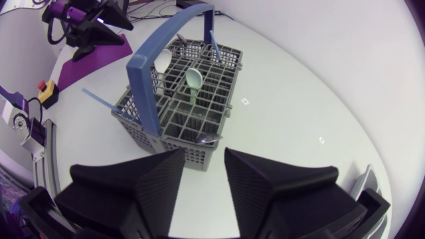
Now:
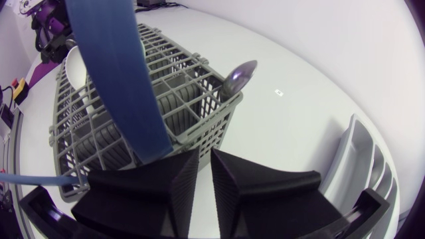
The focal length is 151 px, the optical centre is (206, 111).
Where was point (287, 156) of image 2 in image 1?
hidden
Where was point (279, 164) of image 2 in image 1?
hidden
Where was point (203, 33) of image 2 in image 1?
[258, 62]
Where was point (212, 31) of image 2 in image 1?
[265, 60]
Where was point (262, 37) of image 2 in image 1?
[308, 71]
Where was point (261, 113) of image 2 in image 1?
[309, 161]
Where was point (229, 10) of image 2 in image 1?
[278, 35]
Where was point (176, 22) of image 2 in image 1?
[227, 40]
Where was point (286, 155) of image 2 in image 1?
hidden
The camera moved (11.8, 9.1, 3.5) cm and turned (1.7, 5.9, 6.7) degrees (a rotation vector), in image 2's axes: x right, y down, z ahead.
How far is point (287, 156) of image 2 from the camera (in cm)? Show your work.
Match in image 1: hidden, so can't triangulate
Depth ≈ 20.7 cm
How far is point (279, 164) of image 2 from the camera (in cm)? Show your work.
Match in image 1: hidden, so can't triangulate
Depth ≈ 19.7 cm
